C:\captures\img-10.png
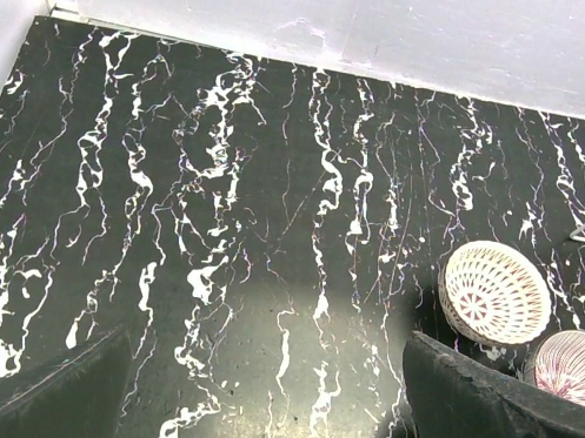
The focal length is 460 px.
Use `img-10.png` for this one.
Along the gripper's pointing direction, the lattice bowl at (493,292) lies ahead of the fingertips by 23 centimeters.
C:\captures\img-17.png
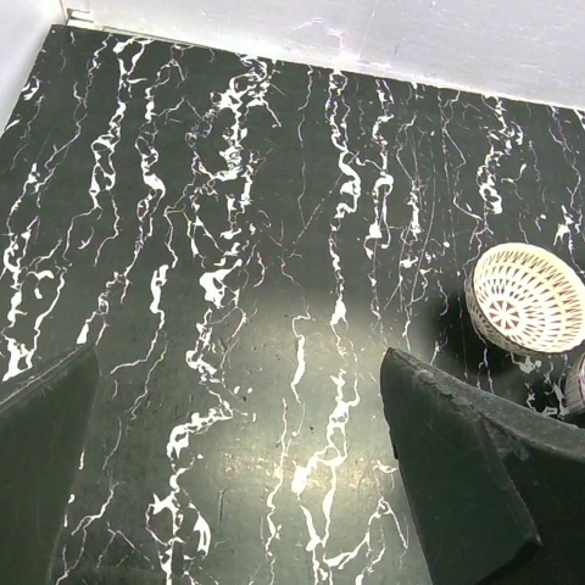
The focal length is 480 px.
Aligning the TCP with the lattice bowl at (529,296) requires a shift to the right.
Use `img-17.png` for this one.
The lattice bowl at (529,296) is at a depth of 47 centimeters.
